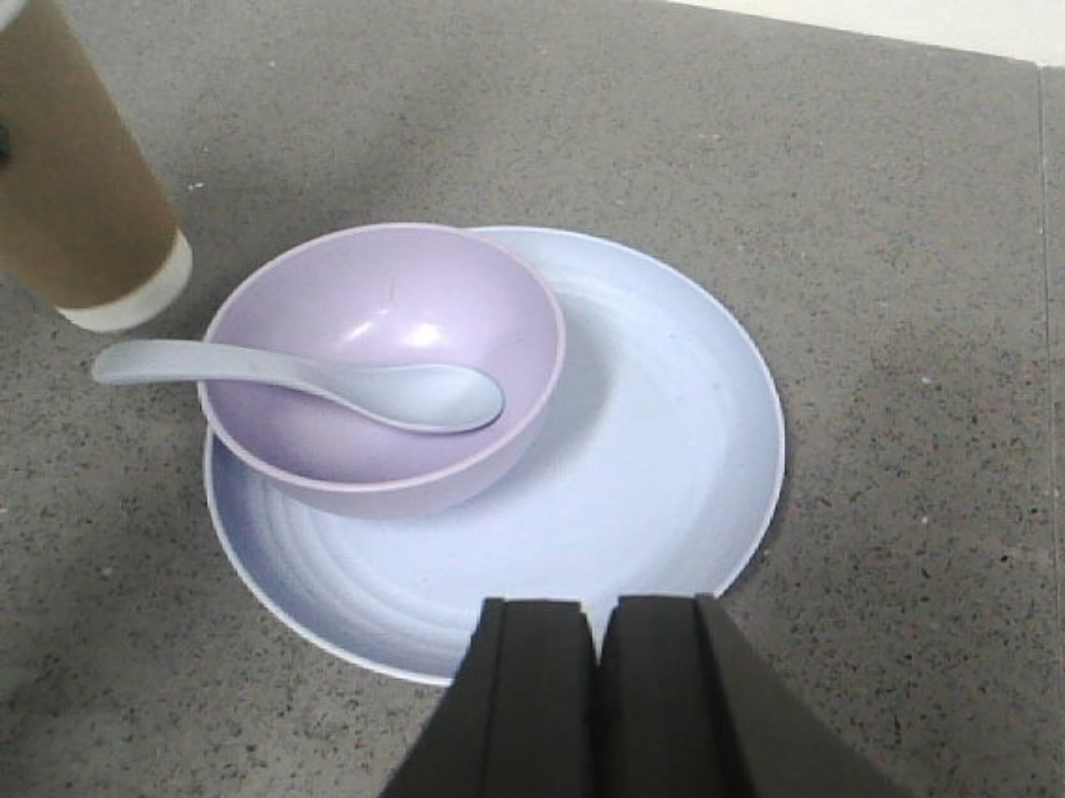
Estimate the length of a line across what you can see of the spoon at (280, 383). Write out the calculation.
Physical span ≈ 15.1 cm
Opposite edges: (92, 367), (503, 404)
Apparent span = √((503 - 92)² + (404 - 367)²) = 413 px
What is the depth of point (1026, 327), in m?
0.45
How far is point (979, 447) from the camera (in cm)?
40.1
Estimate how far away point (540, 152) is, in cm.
52.1
